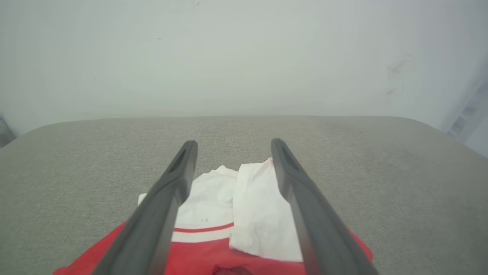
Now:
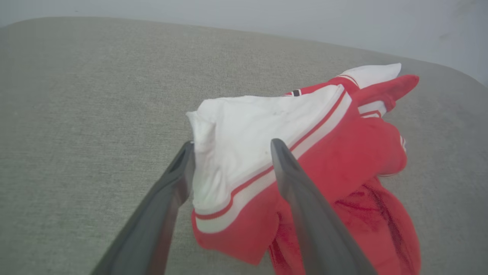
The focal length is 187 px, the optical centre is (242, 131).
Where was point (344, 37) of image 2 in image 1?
[305, 106]
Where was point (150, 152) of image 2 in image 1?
hidden
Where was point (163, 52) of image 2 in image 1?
[155, 143]
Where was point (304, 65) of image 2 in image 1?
[266, 138]
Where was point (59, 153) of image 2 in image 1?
[71, 235]
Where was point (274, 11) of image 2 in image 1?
[245, 96]
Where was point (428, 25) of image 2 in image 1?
[371, 87]
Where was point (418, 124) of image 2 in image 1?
[363, 173]
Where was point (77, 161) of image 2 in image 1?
[85, 240]
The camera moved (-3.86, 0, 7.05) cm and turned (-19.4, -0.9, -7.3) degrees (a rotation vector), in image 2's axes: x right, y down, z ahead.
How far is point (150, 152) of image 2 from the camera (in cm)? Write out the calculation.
Same point in image 1: hidden, so can't triangulate
Estimated depth ~ 17.2 cm
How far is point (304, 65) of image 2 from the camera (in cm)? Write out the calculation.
Same point in image 1: (266, 138)
Lens distortion: small
Without the rotation = (266, 138) rotated by (19.4, 0.9, 7.3) degrees = (273, 76)
Disparity in x = 273 - 304 = -31 px
Pixels from centre = 273 - 242 = 31 px
Depth = (focal length * move right - pixels from centre * move ahead) / disparity = (187 * (-3.86) - 31 * 7.05) / (-31) = (-721.82 - 218.55) / (-31) = -940.37 / (-31) = 30.3 cm
